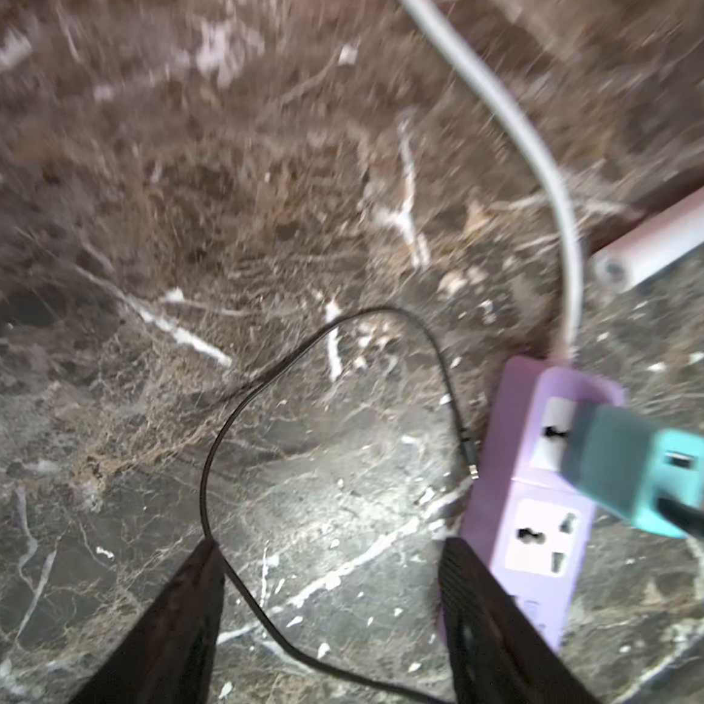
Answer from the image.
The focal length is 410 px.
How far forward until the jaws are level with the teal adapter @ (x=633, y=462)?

6.1 centimeters

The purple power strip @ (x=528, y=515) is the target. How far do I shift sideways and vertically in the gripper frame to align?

right: 9.8 centimeters / down: 8.0 centimeters

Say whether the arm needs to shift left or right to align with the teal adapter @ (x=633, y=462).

right

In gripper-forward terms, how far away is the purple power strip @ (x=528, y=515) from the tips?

7.8 centimeters

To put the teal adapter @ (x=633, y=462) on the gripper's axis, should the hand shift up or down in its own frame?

down

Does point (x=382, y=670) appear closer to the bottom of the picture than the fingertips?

yes

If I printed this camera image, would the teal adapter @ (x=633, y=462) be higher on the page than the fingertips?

yes

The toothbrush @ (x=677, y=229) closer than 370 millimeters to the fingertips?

yes

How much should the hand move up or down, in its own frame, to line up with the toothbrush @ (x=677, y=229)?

up: 3.4 centimeters

